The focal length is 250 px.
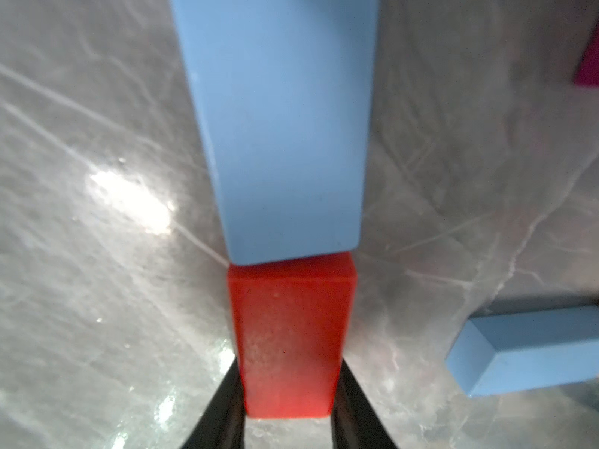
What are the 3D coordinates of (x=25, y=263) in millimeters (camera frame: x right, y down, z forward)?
(-70, 9, 63)

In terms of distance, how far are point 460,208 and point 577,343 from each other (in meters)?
0.07

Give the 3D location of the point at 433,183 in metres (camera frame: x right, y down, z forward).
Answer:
(0.036, -0.010, 0.069)

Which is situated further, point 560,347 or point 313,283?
point 560,347

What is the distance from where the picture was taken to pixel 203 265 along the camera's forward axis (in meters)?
0.07

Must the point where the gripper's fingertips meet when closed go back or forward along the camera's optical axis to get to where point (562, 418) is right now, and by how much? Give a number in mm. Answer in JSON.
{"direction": "forward", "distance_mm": 74}

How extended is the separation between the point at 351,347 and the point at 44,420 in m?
0.12

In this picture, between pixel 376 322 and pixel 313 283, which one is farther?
pixel 376 322

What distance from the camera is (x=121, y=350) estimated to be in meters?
0.08

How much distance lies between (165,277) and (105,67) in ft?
0.16

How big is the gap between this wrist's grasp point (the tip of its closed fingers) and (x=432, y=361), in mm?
63

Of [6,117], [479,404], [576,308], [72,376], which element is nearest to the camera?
[6,117]

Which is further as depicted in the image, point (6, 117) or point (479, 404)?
point (479, 404)

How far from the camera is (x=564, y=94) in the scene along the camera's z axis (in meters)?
0.06

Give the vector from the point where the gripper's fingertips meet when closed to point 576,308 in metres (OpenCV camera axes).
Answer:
(0.117, -0.018, 0.011)

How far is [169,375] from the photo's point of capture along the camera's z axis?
3.61 inches

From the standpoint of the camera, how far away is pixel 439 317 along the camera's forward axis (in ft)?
0.32

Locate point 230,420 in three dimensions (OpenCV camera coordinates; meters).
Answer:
(-0.018, 0.049, 0.066)

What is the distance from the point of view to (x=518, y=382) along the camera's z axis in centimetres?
10.2

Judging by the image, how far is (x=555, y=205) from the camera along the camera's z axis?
3.11 inches

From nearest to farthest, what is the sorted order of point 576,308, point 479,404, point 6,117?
point 6,117
point 576,308
point 479,404

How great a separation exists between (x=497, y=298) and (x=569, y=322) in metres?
0.03

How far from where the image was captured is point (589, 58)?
58mm

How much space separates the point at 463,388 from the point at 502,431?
11.1 cm

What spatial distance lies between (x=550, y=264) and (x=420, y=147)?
74 mm

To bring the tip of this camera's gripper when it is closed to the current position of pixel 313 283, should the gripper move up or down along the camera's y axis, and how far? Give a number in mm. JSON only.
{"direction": "up", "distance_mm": 38}

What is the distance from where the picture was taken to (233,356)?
0.09 m
